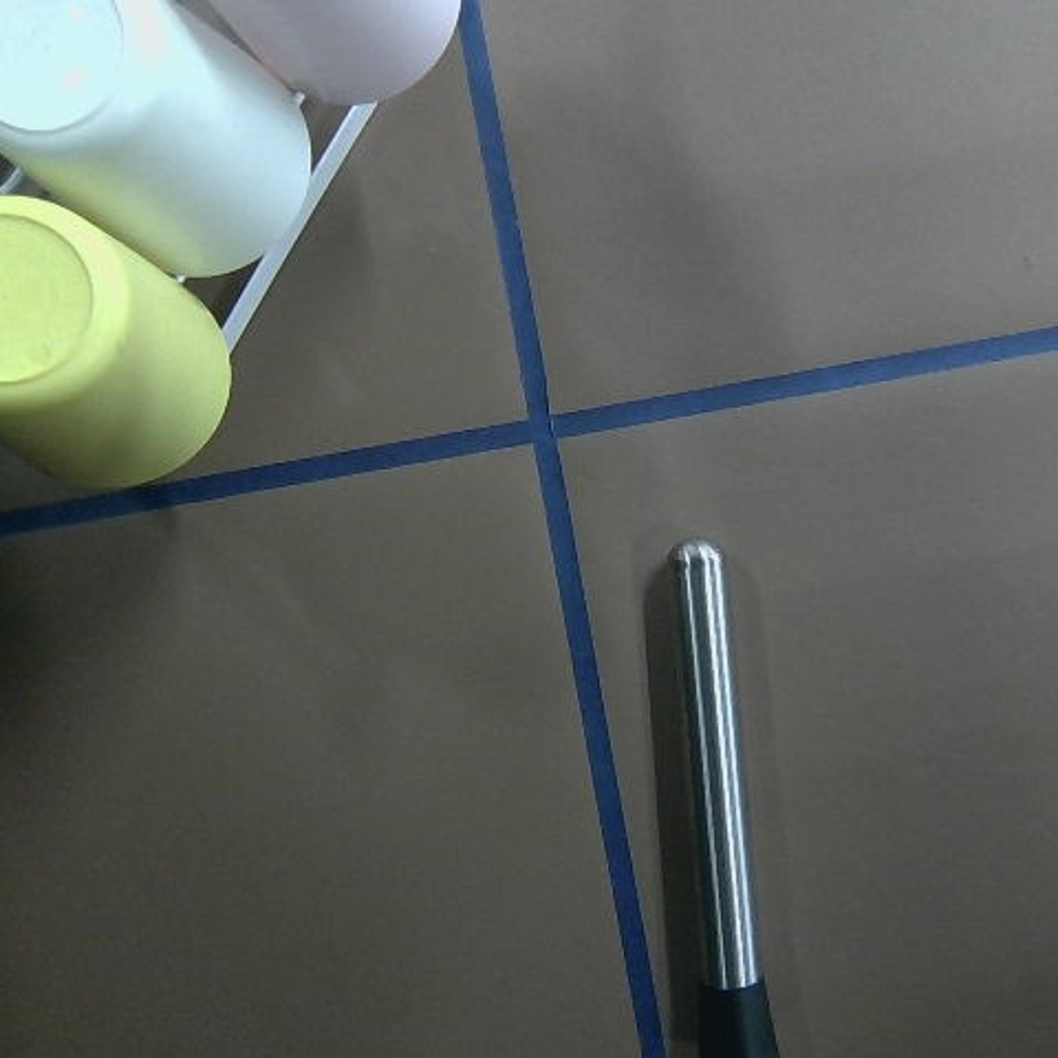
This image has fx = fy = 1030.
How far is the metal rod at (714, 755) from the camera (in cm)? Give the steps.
Actual size ~ 17.4 cm
Edge pixels: (696, 540), (734, 988)
Apparent size = sqrt((734 - 696)**2 + (988 - 540)**2) = 450 px
Depth = focal length * actual size / apparent size = 1030 * 17.4 / 450 = 39.8 cm
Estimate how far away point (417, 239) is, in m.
0.412
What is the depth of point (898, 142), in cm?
41.3
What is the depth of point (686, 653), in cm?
40.2
